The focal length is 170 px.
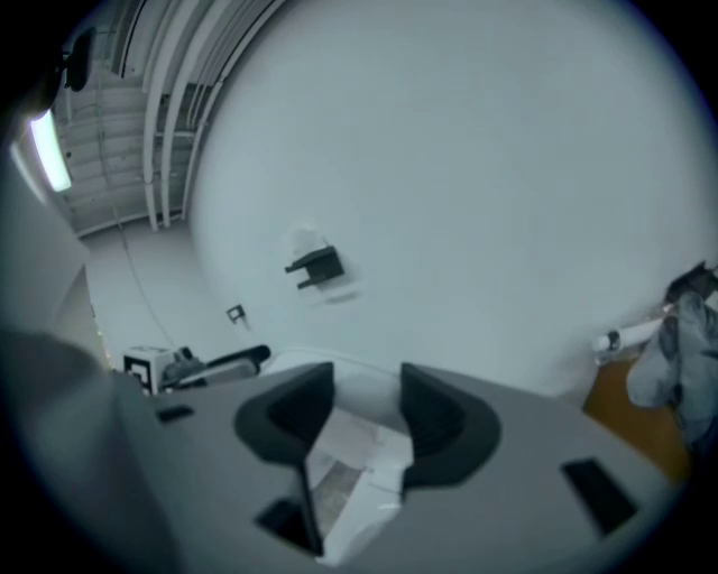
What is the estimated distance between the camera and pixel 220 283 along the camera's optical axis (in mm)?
1423

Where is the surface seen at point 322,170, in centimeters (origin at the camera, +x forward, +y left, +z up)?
(46.3, 12.2, 34.3)

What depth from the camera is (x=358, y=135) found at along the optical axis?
375 millimetres

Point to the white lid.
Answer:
(365,389)

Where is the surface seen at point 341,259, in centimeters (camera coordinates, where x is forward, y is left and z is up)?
(54.0, 6.6, 7.1)

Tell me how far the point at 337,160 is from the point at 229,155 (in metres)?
0.862

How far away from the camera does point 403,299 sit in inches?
18.83

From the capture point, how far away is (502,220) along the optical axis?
29.2 cm

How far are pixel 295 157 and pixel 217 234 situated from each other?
1130 mm

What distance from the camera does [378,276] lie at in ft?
1.616

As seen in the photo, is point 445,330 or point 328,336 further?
point 328,336

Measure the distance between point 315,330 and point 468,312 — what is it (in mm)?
622

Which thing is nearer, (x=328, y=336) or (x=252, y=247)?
(x=328, y=336)

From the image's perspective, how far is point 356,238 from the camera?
48.7cm

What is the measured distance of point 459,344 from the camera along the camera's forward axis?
0.432 meters

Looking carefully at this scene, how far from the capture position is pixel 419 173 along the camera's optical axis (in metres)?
0.346

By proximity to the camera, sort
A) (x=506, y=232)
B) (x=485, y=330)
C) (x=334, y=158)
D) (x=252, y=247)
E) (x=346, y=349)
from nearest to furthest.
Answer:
(x=506, y=232) → (x=485, y=330) → (x=334, y=158) → (x=346, y=349) → (x=252, y=247)

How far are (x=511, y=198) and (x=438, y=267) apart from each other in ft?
0.754
